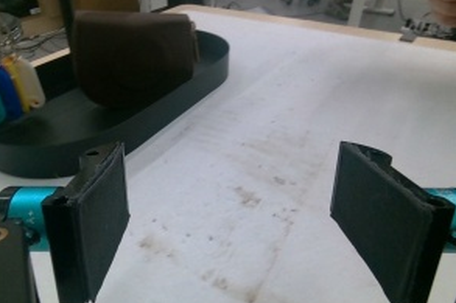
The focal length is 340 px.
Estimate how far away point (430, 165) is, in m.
0.261
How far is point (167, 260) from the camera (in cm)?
19.5
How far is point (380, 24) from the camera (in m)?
2.595
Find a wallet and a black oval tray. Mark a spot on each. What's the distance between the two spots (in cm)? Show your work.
Wallet: pixel (133, 48), depth ≈ 28.8 cm
Black oval tray: pixel (61, 125), depth ≈ 31.2 cm
Gap across the image ≈ 9.5 cm
Depth gap = 31.2 − 28.8 = 2.4 cm
Total distance = √(gap across the image² + depth gap²) = √(9.5² + 2.4²) = 9.8 cm
